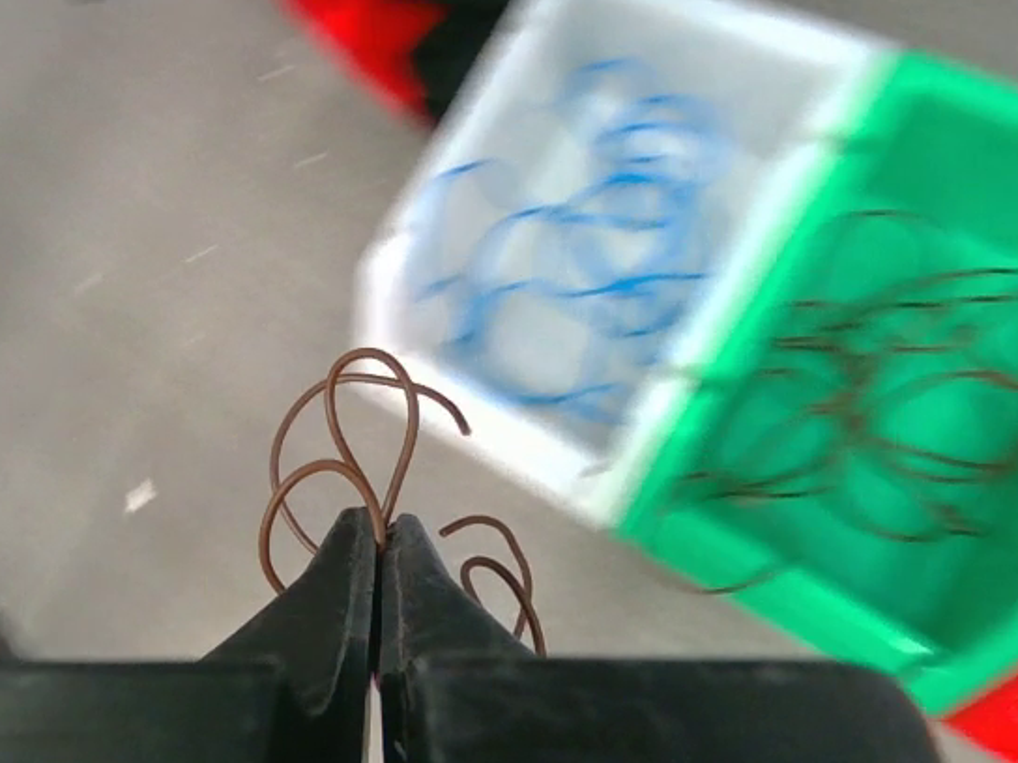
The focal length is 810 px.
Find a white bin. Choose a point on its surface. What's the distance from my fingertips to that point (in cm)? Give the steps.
Where the fingertips would meet: at (375, 531), depth ≈ 14.9 cm
White bin: at (614, 47), depth ≈ 32.2 cm
Forward = object depth - fingertip depth = 32.2 - 14.9 = 17.3 cm
Right of the fingertips ≈ 9.2 cm
Down from the fingertips ≈ -17.2 cm
Distance = √(forward² + right² + down²) = √(17.3² + 9.2² + (-17.2)²) = 26.1 cm
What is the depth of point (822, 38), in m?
0.26
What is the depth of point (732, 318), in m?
0.26
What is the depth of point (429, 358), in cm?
33.1
